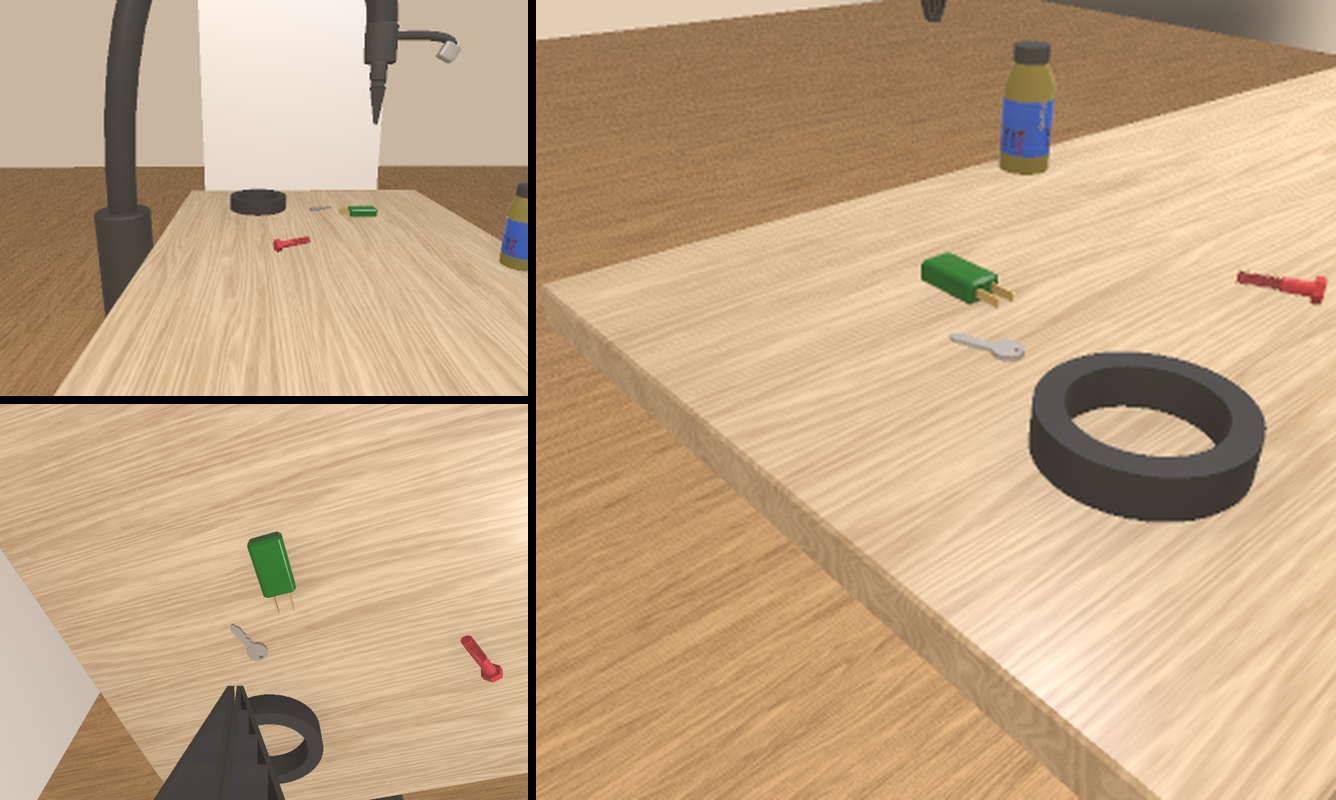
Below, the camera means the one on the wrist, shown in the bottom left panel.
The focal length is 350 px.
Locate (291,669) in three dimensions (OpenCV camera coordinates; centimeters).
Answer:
(2.6, 6.3, 32.8)

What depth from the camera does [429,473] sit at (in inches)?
9.58

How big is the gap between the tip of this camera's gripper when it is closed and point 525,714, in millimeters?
362

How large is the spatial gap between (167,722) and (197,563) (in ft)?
0.597

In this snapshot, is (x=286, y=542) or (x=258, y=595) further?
(x=258, y=595)

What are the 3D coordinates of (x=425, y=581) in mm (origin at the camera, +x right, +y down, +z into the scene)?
(130, -17, 283)

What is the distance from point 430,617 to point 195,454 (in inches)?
9.03

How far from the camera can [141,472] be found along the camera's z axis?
244mm

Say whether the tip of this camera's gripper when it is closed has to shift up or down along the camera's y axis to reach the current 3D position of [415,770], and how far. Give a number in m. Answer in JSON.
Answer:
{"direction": "down", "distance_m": 0.157}

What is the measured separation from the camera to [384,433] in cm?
23.1

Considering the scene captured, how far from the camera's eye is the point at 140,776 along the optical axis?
149.6 cm

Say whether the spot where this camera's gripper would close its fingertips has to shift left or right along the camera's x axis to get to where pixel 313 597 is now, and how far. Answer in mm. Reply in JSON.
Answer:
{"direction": "right", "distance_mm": 51}

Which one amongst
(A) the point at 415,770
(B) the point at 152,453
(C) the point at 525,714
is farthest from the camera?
(A) the point at 415,770

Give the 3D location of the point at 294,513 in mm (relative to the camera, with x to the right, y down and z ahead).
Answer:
(23, -65, 257)

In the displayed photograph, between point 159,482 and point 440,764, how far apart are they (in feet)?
1.334

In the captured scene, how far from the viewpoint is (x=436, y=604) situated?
0.293m

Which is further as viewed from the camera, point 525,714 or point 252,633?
point 525,714

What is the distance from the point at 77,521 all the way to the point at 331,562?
0.636ft

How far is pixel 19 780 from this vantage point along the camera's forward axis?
572 mm

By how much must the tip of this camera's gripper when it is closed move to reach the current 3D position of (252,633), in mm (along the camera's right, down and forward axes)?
(0, -7, 177)

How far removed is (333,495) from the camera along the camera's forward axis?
251 millimetres

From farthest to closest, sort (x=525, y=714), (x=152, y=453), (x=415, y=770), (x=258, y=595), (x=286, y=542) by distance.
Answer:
(x=415, y=770) → (x=525, y=714) → (x=258, y=595) → (x=286, y=542) → (x=152, y=453)

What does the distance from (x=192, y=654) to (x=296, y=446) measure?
19.5 centimetres

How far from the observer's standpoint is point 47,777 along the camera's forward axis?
0.626 metres

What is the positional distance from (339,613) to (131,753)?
4.636 ft

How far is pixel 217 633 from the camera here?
0.309 m

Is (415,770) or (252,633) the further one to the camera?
(415,770)
